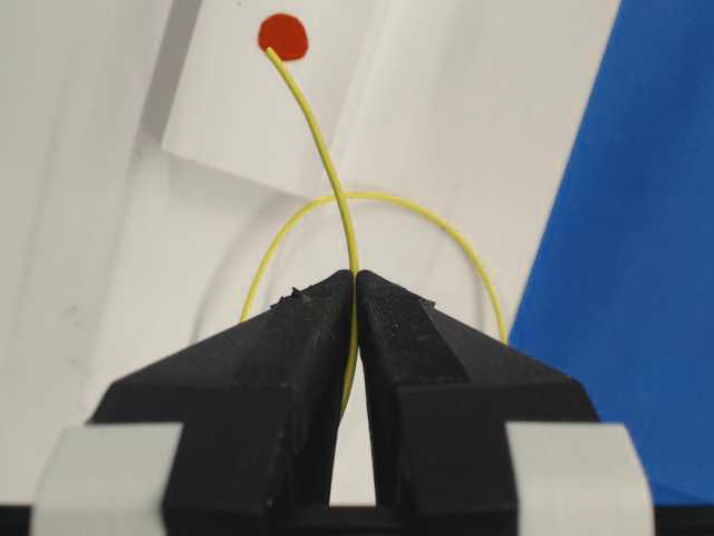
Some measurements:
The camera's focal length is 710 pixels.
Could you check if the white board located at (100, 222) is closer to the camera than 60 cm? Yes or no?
Yes
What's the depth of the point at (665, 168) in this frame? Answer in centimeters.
It's 27.9 cm away.
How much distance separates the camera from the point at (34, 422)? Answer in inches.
Close to 10.5 in.
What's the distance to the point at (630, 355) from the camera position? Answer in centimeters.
Its depth is about 28.7 cm.
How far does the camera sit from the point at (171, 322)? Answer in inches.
I'd estimate 10.5 in.
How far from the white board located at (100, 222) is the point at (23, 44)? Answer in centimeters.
I get 6.8 cm.
